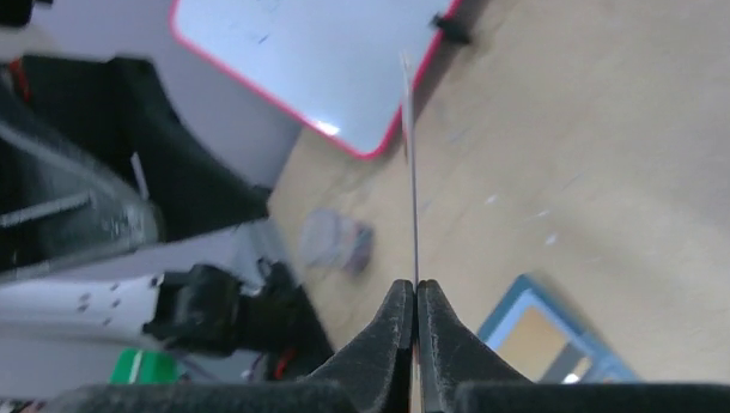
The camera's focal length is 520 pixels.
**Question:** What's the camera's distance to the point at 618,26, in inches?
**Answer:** approximately 14 in

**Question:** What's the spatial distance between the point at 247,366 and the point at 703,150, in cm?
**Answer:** approximately 59 cm

